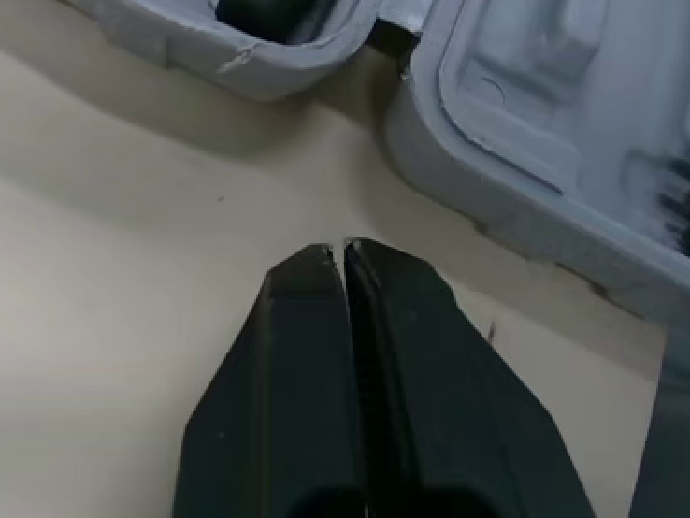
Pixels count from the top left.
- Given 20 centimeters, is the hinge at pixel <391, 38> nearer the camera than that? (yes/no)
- Yes.
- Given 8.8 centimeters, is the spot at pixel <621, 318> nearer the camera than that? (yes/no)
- No.
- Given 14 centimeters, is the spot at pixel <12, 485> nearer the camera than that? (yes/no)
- Yes.
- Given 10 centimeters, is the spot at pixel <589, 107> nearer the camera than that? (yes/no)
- No.
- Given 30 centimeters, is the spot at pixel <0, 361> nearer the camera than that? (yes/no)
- Yes.
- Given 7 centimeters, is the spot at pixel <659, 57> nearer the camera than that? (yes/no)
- No.
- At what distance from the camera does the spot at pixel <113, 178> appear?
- 12.1 centimeters.
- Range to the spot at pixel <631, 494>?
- 14.0 centimeters.
